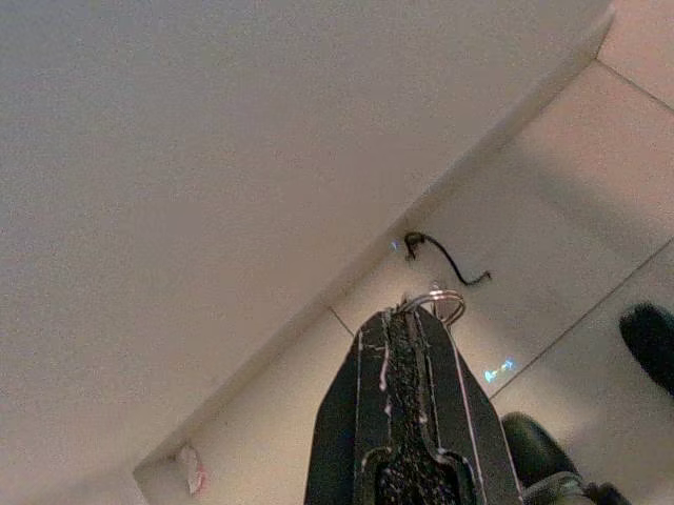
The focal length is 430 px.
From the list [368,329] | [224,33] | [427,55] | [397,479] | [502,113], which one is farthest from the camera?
[502,113]

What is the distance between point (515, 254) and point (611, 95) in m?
0.287

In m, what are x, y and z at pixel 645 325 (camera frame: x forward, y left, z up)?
(0.574, -0.415, -0.098)

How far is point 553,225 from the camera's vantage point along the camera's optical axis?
25.25 inches

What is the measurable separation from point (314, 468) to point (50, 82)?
207mm

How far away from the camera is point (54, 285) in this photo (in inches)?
11.21

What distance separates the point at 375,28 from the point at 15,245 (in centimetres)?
26.3

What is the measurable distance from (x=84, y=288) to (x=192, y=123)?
0.149 metres

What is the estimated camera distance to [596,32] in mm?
567

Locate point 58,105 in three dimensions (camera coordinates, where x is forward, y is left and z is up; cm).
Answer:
(19.9, 13.2, 7.0)

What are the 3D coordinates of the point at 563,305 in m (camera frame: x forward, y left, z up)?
(0.617, -0.326, -0.076)

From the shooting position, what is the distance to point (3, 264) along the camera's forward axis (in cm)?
24.7

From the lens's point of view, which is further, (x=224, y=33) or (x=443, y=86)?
(x=443, y=86)

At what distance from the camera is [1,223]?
227 millimetres

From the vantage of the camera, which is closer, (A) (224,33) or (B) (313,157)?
(A) (224,33)

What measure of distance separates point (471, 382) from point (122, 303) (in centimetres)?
33.3

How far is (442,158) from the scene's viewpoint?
549 mm

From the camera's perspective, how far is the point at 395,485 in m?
0.064

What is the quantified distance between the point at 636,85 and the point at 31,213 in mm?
778

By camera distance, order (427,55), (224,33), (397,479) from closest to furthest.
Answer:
1. (397,479)
2. (224,33)
3. (427,55)

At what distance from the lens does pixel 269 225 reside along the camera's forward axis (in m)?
0.396

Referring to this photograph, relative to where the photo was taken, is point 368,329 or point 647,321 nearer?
point 368,329

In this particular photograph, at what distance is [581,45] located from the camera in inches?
22.22
